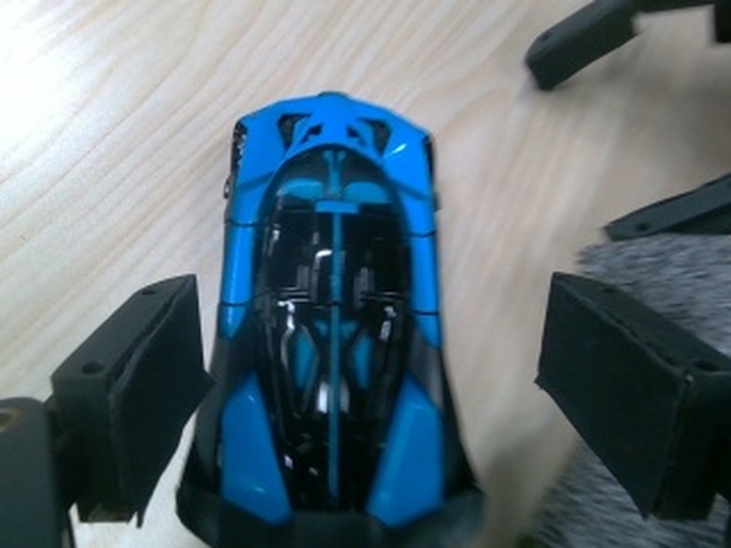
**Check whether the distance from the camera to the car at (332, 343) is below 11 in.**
Yes.

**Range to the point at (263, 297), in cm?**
Looks like 13.5 cm.

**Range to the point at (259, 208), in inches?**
I'd estimate 5.8 in.

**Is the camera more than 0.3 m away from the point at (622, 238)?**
No.

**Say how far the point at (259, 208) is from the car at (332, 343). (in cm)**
I'd say 4.8 cm.

